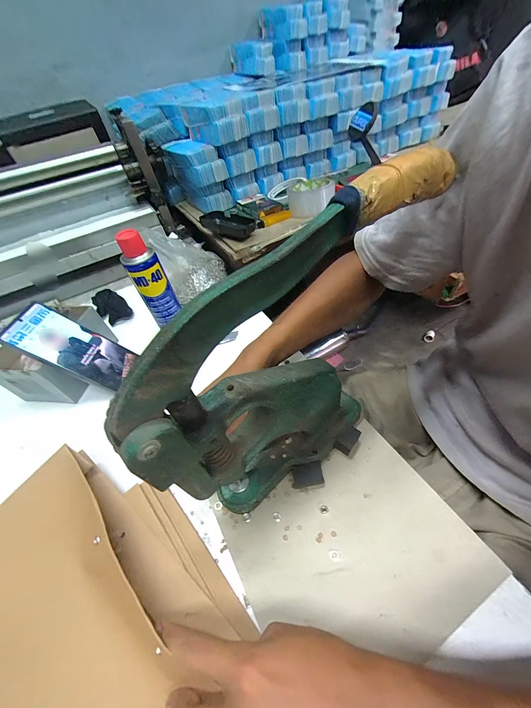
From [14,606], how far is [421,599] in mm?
361

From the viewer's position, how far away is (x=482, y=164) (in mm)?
225

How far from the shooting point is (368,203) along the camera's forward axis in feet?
0.608

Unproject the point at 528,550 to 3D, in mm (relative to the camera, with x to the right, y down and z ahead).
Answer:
(290, 217, 289)

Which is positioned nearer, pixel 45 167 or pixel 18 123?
pixel 45 167

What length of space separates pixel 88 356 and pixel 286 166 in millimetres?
586

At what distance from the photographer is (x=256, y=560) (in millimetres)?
269

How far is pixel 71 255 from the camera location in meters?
0.557

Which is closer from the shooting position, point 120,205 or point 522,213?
point 522,213

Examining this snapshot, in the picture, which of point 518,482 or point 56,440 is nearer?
point 518,482

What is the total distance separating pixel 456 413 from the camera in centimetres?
39.3

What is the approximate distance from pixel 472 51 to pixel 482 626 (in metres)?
1.591

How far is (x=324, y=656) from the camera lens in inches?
6.91

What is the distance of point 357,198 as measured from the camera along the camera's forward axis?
180mm

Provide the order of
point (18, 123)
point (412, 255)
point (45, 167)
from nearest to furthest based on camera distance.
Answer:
point (412, 255) → point (45, 167) → point (18, 123)

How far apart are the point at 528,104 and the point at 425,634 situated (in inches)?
16.18

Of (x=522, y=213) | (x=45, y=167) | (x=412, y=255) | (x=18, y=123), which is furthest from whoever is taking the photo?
(x=18, y=123)

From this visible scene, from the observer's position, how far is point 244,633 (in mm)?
234

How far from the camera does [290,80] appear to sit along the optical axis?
30.95 inches

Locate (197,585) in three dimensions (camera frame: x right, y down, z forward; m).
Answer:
(-0.062, 0.216, 0.258)

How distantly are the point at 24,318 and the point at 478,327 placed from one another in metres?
0.584

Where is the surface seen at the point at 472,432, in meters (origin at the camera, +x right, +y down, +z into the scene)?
(0.291, 0.110, 0.374)

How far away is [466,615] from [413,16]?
164.6 cm
